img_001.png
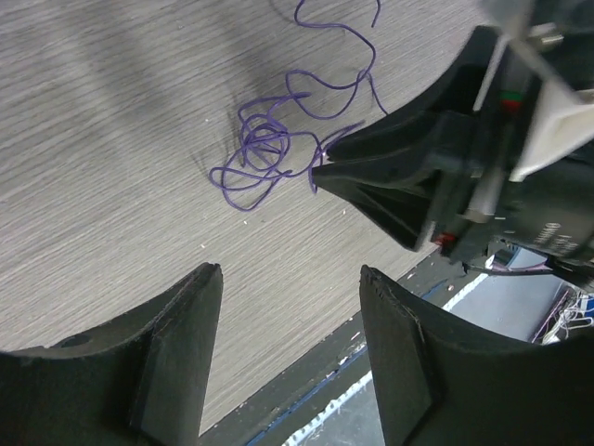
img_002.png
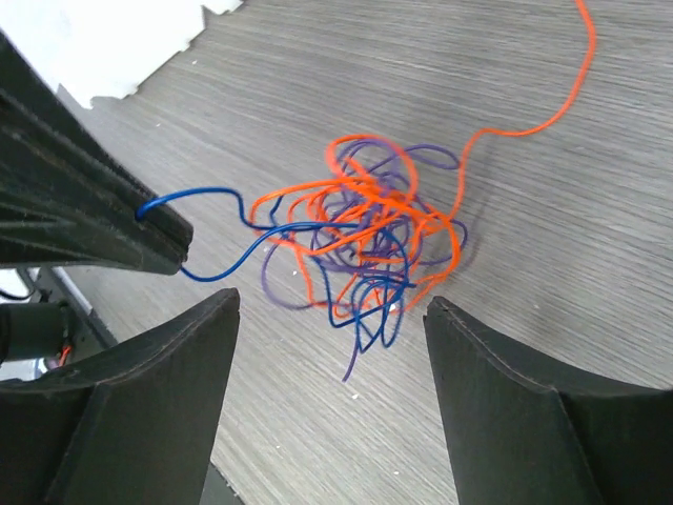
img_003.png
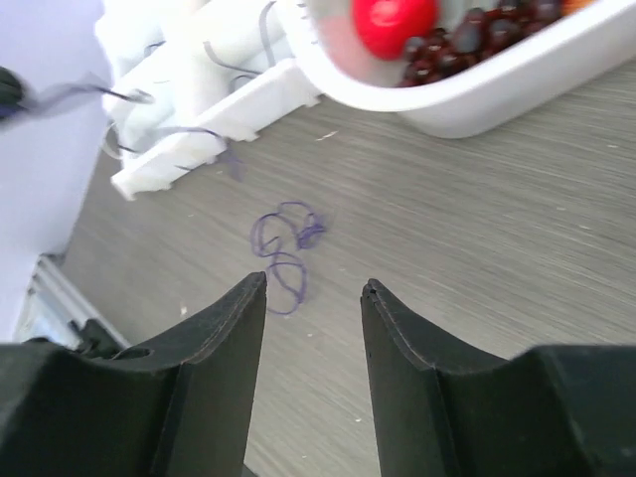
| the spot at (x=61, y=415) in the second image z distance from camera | 5.5cm |
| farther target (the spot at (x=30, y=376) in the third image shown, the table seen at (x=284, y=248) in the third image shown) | The table seen at (x=284, y=248) in the third image shown |
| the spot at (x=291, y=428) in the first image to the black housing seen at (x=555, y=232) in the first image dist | 35.8cm |
